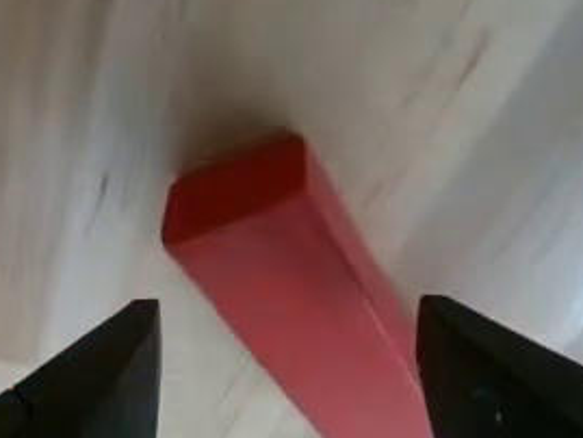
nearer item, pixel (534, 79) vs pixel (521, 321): Pixel (534, 79)
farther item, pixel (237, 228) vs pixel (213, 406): Pixel (213, 406)
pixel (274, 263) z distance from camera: 10.7 cm
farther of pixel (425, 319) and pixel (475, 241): Pixel (475, 241)
